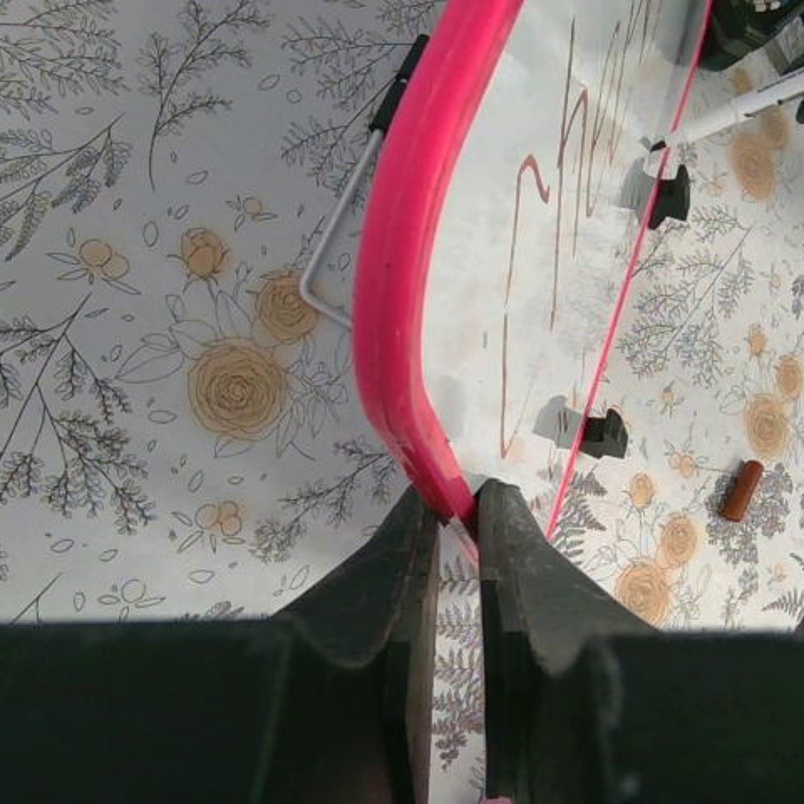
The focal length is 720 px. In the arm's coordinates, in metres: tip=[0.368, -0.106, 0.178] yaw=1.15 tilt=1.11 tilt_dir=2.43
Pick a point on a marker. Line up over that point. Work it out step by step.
Marker: pixel (801, 82)
Spot straight below the gripper: (267, 509)
Offset right in the picture ≈ 0.166 m
Offset up in the picture ≈ 0.165 m
Picture right, in the arm's axes = (cos(yaw), sin(yaw)) = (cos(1.15), sin(1.15)) = (0.408, 0.913)
Picture up, in the arm's axes = (-sin(yaw), cos(yaw)) = (-0.913, 0.408)
Move = offset right × picture right + offset up × picture up = 0.166 × (0.408, 0.913) + 0.165 × (-0.913, 0.408) = (-0.083, 0.219) m
Target = tip + move = (0.368, -0.106) + (-0.083, 0.219) = (0.285, 0.113) m
Length of the move = √((-0.083)² + 0.219²) = 0.234 m
Lined up to begin with (within 0.02 m)? 0.234 ≥ 0.02, so no
